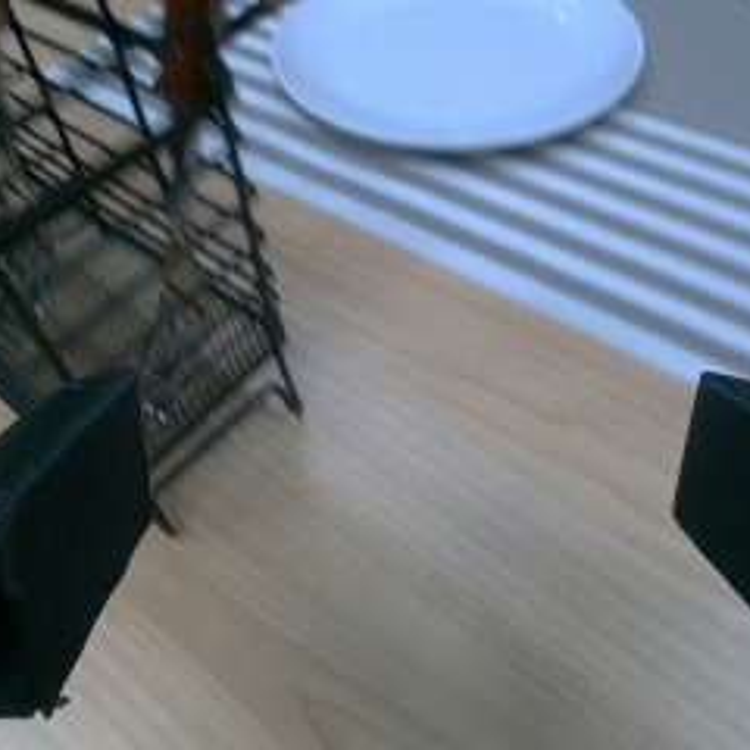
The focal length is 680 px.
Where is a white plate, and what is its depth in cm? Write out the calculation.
Pixel: (426, 73)
Edges: (279, 75), (635, 75)
Size in pixels = 635 - 279 = 356 px
Physical size ≈ 18.5 cm
Distance from the camera = focal length · physical size / size in pixels = 680 · 18.5 / 356 = 35.3 cm
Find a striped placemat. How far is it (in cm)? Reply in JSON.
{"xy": [704, 229], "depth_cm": 29.9}
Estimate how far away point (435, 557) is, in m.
0.220
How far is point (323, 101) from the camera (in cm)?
35.4
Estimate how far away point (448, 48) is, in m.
0.391
